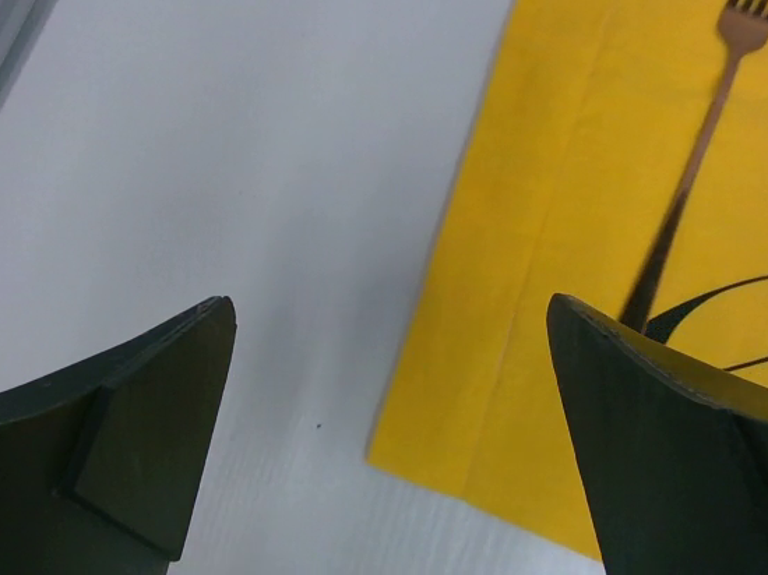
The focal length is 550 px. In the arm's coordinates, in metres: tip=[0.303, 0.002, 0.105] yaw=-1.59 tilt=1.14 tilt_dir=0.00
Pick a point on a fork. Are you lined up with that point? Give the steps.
Fork: at (714, 115)
Spot straight below the gripper: (398, 339)
Error right in the picture ≈ 0.145 m
Error up in the picture ≈ 0.100 m
Picture right, in the arm's axes = (cos(yaw), sin(yaw)) = (cos(-1.59), sin(-1.59)) = (-0.019, -1.000)
Picture up, in the arm's axes = (-sin(yaw), cos(yaw)) = (1.000, -0.019)
Move = error right · picture right + error up · picture up = 0.145 · (-0.019, -1.000) + 0.100 · (1.000, -0.019) = (0.097, -0.147) m
Target = tip + move = (0.303, 0.002) + (0.097, -0.147) = (0.400, -0.145) m
Length of the move = √(0.097² + (-0.147)²) = 0.176 m
Lined up (within 0.02 m)? 0.176 ≥ 0.02, so no
